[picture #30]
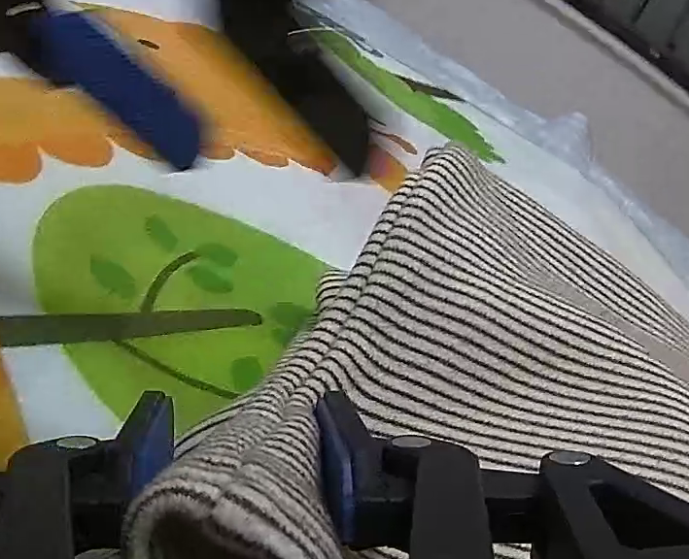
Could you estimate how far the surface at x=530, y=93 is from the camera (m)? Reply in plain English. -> The depth is 2.13 metres.
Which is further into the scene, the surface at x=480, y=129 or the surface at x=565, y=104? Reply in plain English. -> The surface at x=565, y=104.
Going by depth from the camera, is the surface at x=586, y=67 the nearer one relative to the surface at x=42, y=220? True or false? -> False.
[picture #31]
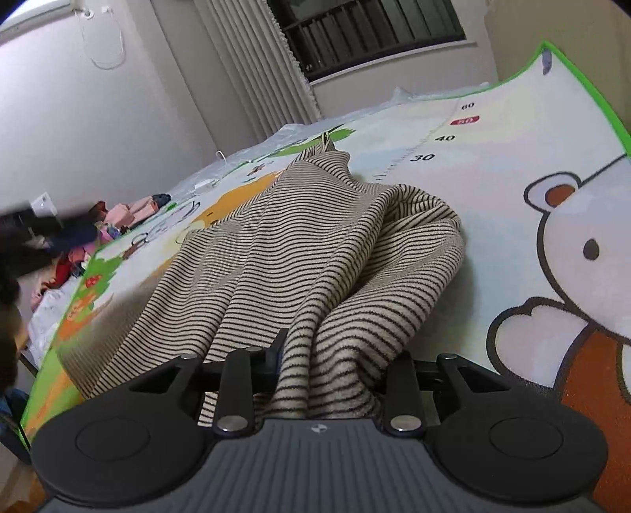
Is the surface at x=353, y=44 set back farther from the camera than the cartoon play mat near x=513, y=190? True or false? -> True.
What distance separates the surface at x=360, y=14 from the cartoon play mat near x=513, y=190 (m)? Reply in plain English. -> Approximately 2.28 metres.
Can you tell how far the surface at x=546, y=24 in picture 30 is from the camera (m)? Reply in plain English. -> The surface at x=546, y=24 in picture 30 sits about 2.07 metres away.
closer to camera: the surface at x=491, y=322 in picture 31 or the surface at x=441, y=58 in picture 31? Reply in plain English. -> The surface at x=491, y=322 in picture 31, I think.
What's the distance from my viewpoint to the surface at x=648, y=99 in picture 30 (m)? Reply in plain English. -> I'd estimate 2.00 metres.
